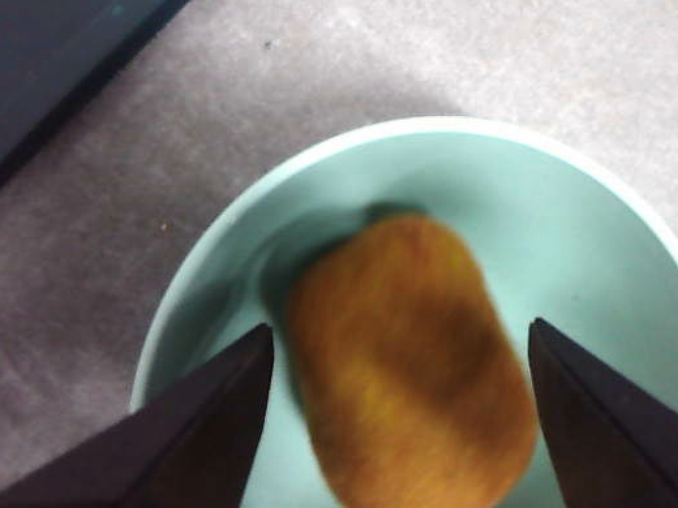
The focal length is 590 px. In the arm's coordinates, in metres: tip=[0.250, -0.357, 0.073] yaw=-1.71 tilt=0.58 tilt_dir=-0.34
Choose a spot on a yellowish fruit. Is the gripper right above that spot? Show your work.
Yellowish fruit: at (407, 366)
Going straight down, the gripper lands at: (405, 337)
Offset right in the image ≈ 0.001 m
Offset up in the image ≈ -0.006 m
Image right, in the arm's axes = (cos(yaw), sin(yaw)) = (cos(-1.71), sin(-1.71)) = (-0.139, -0.990)
Image up, in the arm's axes = (-sin(yaw), cos(yaw)) = (0.990, -0.139)
Move = offset right · image right + offset up · image up = 0.001 · (-0.139, -0.990) + (-0.006) · (0.990, -0.139) = (-0.006, 0.000) m
New position = tip + move = (0.250, -0.357) + (-0.006, 0.000) = (0.244, -0.357) m
Distance to move = √((-0.006)² + 0.000²) = 0.006 m
Lined up (within 0.02 m)? 0.006 < 0.02, so yes
